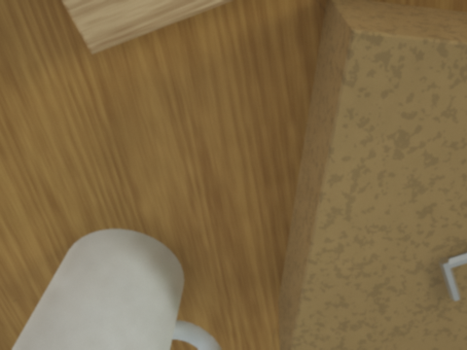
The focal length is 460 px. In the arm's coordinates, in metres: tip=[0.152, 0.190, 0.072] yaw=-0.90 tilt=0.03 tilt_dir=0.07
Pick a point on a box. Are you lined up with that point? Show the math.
Box: at (434, 178)
Going straight down, the gripper lands at: (252, 87)
Offset right in the image ≈ 0.066 m
Offset up in the image ≈ -0.013 m
Image right, in the arm's axes = (cos(yaw), sin(yaw)) = (cos(-0.90), sin(-0.90)) = (0.622, -0.783)
Image up, in the arm's axes = (-sin(yaw), cos(yaw)) = (0.783, 0.622)
Move = offset right × image right + offset up × image up = 0.066 × (0.622, -0.783) + (-0.013) × (0.783, 0.622) = (0.031, -0.060) m
Target = tip + move = (0.152, 0.190) + (0.031, -0.060) = (0.183, 0.130) m
Length of the move = √(0.031² + (-0.060)²) = 0.068 m
Lined up (within 0.02 m)? 0.068 ≥ 0.02, so no
